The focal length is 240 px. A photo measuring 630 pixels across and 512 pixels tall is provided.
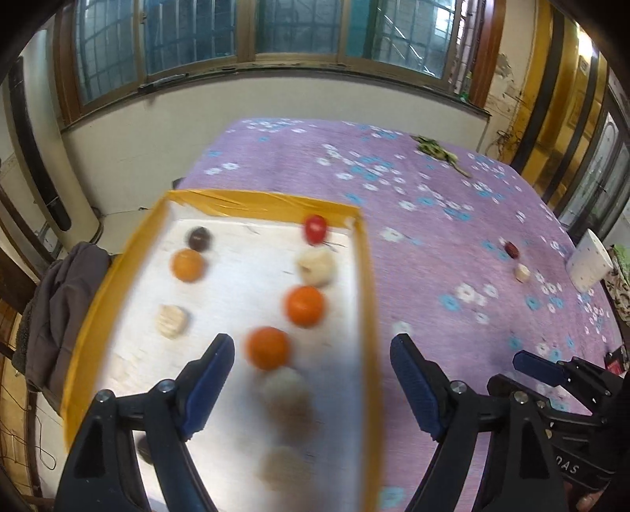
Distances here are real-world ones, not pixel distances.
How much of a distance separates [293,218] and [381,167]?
0.238 meters

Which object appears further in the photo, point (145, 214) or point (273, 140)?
point (145, 214)

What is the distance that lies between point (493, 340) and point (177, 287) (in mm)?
336

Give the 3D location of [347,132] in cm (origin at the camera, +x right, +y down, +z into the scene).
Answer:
(8.5, -32.0, 49.1)

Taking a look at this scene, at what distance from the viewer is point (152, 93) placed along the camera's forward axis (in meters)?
0.807

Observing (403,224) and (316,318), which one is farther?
(403,224)

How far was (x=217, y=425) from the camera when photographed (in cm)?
14.3

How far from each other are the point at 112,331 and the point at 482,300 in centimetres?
39.2

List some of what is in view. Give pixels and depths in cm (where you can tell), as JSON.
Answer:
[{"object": "green sprig", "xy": [437, 152], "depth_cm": 46.2}, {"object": "red fruit", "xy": [315, 229], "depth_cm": 24.8}, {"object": "white cup", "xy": [589, 266]}, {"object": "pale fruit", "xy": [317, 268], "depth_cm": 21.6}, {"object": "pale chunk", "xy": [171, 321], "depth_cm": 17.5}, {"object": "purple flowered cloth", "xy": [433, 244], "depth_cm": 28.1}]

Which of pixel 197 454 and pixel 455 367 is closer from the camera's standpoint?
pixel 197 454

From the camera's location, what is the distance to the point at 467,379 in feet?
0.583

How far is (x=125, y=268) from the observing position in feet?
0.596

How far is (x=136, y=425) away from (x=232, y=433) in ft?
0.360

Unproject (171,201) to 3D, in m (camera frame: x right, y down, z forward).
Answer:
(-0.165, -0.082, 0.244)

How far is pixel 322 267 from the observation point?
21.8 centimetres

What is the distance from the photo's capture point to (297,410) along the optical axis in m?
0.160

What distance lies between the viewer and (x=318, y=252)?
0.726 ft

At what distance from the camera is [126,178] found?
1.184 metres
